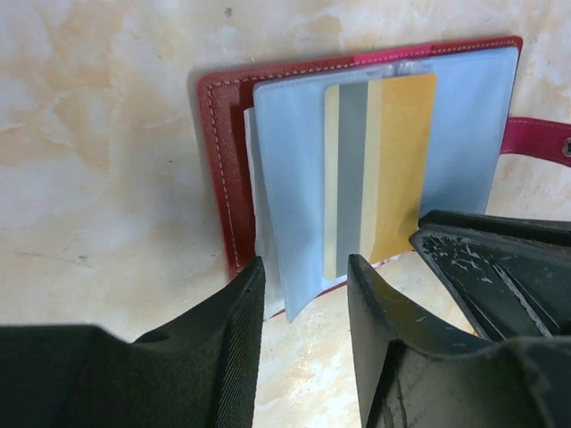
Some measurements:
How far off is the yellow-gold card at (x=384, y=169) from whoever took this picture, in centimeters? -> around 16.2 cm
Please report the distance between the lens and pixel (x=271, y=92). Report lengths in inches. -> around 4.9 in
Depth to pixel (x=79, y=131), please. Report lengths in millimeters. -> around 111 mm
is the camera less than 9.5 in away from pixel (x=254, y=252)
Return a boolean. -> true
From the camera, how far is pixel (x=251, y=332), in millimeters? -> around 104 mm
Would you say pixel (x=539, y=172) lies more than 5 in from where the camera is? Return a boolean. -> true
